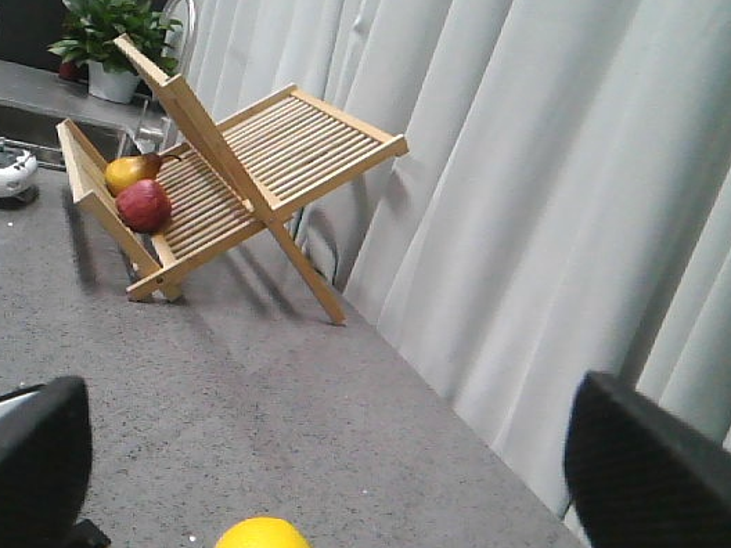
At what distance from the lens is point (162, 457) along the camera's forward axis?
56.2cm

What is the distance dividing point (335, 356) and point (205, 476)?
0.311 meters

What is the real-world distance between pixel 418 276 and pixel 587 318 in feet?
0.879

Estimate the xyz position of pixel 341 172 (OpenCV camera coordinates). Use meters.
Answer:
(-0.031, -0.131, 0.866)

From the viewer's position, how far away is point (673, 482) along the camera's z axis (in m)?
0.087

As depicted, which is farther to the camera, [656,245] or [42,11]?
[42,11]

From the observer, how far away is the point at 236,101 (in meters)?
1.615

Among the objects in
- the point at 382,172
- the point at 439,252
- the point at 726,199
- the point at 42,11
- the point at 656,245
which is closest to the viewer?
the point at 726,199

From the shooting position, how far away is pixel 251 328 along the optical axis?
0.847 metres

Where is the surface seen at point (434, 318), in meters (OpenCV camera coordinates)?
(0.086, 0.056, 0.863)

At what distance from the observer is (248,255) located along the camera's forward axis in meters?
1.105

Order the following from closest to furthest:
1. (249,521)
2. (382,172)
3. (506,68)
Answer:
(249,521), (506,68), (382,172)

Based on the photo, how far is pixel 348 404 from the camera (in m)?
0.745

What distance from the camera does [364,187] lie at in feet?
3.466

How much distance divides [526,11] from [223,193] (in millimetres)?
465

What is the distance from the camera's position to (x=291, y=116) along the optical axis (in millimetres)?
1116

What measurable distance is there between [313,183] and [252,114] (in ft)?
1.268

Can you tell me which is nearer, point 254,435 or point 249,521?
point 249,521

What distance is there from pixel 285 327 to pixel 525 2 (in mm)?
489

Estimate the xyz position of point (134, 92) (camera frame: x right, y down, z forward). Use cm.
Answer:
(-72.8, -57.4, 209.6)

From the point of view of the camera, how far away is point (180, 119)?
87.2 cm

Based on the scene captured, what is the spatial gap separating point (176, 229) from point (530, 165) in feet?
1.539
